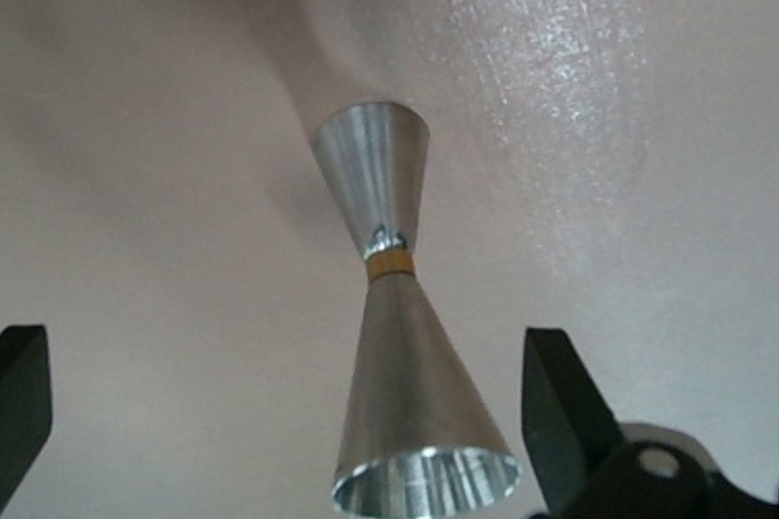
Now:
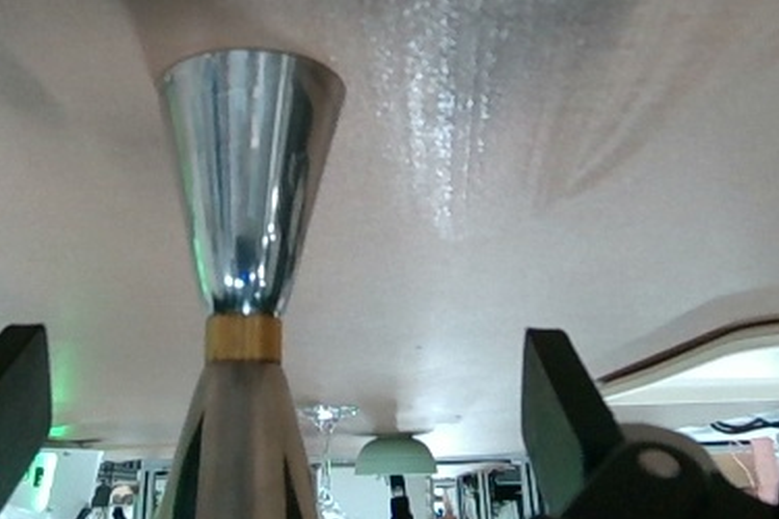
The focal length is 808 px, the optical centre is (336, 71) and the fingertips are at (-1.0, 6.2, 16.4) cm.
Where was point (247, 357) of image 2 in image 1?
[391, 269]
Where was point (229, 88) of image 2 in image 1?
[353, 127]
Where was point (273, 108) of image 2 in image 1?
[382, 132]
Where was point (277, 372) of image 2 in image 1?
[414, 283]
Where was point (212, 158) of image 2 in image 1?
[352, 169]
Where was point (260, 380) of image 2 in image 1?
[403, 285]
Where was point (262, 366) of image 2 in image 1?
[402, 275]
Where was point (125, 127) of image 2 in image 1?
[299, 191]
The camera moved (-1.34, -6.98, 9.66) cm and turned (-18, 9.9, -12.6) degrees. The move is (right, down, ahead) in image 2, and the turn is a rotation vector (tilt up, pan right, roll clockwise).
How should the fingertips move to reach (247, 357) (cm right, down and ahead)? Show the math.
Same point in image 1: (391, 269)
Lens distortion: small
With the camera's turn undone = (391, 269) rotated by (18, -9.9, 12.6) degrees = (235, 5)
Shift in y = 5 − 357 = -352 px
Pixels from centre = 5 − 71 = -66 px
Depth = (focal length × move down − pixels from centre × move ahead) ÷ shift = (808 × (-6.98) − (-66) × 9.66) ÷ (-352) = (-5639.84 − (-637.56)) ÷ (-352) = -5002.28 ÷ (-352) = 14.2 cm
Right of the camera = (x − centre x) × depth ÷ focal length = (247 − 336) × 14.2 ÷ 808 = -1.6 cm
Down from the camera = (y − centre y) × depth ÷ focal length = (357 − 71) × 14.2 ÷ 808 = 5.0 cm
From the fingertips = (right, down, depth) − fingertips = (-1.6, 5.0, 14.2) − (-1.0, 6.2, 16.4) = (-0.6, -1.2, -2.2) cm
Between the fingers? maybe
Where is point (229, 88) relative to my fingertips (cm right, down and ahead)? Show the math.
Same point in image 1: (353, 127)
Lens distortion: small
With the camera's turn undone = (353, 127) rotated by (18, -9.9, 12.6) degrees = (227, -144)
Shift in y = -144 − 88 = -232 px
Pixels from centre = -144 − 71 = -215 px
Depth = (focal length × move down − pixels from centre × move ahead) ÷ shift = (808 × (-6.98) − (-215) × 9.66) ÷ (-232) = (-5639.84 − (-2076.9)) ÷ (-232) = -3562.94 ÷ (-232) = 15.4 cm
Right of the camera = (x − centre x) × depth ÷ focal length = (229 − 336) × 15.4 ÷ 808 = -2.0 cm
Down from the camera = (y − centre y) × depth ÷ focal length = (88 − 71) × 15.4 ÷ 808 = 0.3 cm
From the fingertips = (right, down, depth) − fingertips = (-2.0, 0.3, 15.4) − (-1.0, 6.2, 16.4) = (-1.0, -5.9, -1.0) cm
Between the fingers? no
